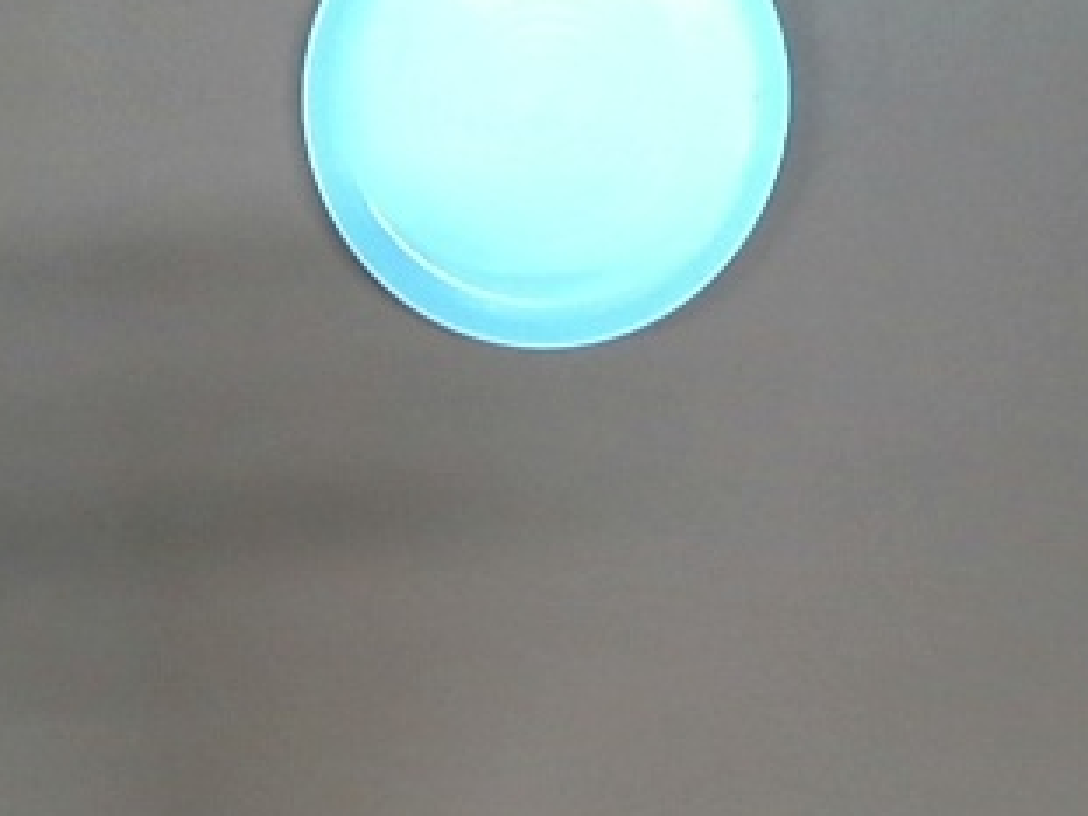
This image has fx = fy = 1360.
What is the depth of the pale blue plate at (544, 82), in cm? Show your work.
Actual size ≈ 18.6 cm
Edges: (302, 96), (788, 96)
Size in pixels = 788 − 302 = 486 px
Distance from the camera = focal length × actual size / size in pixels = 1360 × 18.6 / 486 = 52.0 cm
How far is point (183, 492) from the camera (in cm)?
57.4
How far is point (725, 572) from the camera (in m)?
0.589
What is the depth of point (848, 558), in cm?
58.8
